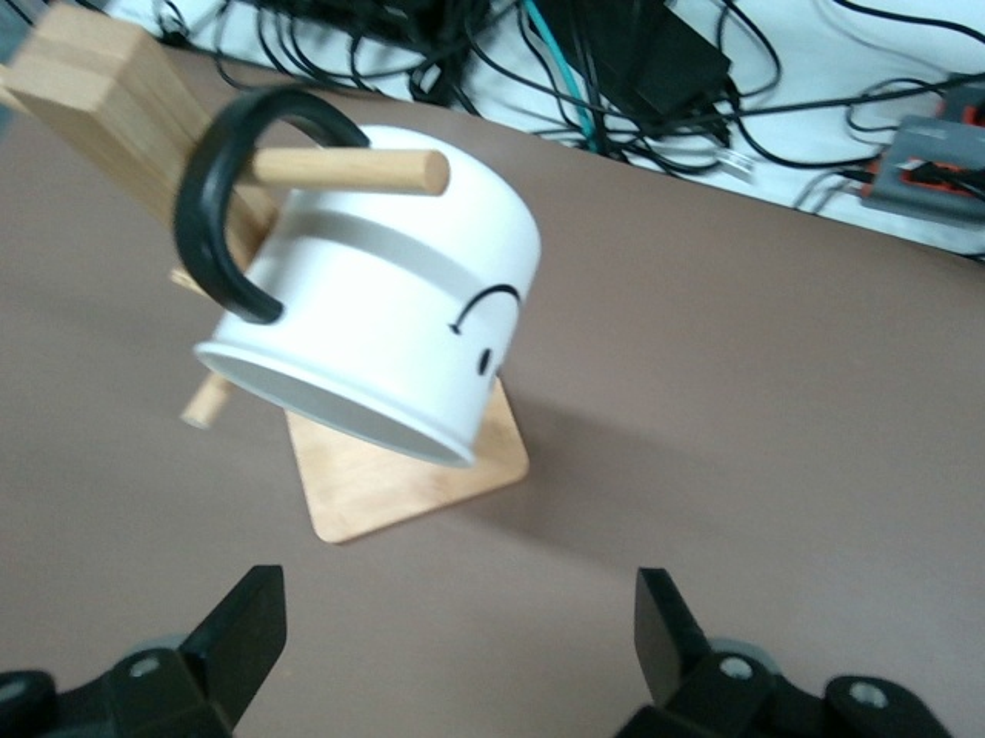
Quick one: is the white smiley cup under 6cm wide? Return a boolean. false
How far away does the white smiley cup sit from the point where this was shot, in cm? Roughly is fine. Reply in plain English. Estimated at 17cm.
